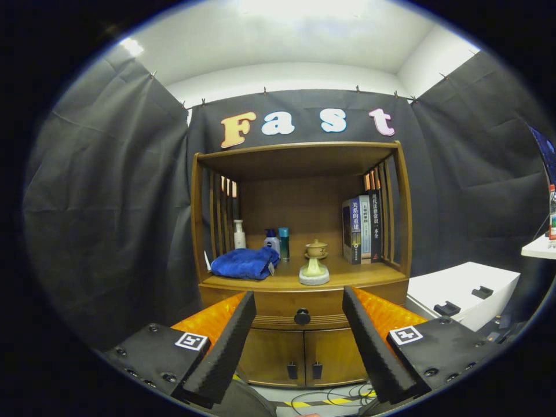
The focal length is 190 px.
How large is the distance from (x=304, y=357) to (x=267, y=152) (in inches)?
27.33

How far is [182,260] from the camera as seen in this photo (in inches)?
47.42

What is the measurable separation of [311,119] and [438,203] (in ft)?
3.96

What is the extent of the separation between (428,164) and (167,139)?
6.720ft

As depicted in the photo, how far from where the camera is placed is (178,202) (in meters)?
1.30

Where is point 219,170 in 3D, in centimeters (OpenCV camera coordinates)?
(-21.3, -15.7, 65.0)

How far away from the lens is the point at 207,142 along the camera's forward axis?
56.62 inches

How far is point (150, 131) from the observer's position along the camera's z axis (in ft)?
3.37

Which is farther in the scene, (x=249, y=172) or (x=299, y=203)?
(x=299, y=203)

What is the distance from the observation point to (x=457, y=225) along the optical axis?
2.894ft

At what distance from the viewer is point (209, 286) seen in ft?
1.51

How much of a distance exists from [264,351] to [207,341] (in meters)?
0.53

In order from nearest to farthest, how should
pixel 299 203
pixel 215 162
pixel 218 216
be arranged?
pixel 215 162, pixel 218 216, pixel 299 203

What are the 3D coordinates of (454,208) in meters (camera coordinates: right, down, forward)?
(1.242, -0.017, 0.910)

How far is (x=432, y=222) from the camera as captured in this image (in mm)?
1009

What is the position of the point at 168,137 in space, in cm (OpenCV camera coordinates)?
(-89.4, -65.7, 124.6)

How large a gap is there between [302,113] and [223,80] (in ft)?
4.08

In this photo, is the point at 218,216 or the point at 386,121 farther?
the point at 386,121

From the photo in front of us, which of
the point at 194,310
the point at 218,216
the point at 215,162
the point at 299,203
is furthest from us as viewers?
the point at 194,310

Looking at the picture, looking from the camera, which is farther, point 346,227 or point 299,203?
point 299,203

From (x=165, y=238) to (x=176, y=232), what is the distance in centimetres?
11.3

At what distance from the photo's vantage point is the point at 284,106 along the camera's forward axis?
1.37m

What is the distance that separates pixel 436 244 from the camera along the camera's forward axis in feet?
3.21
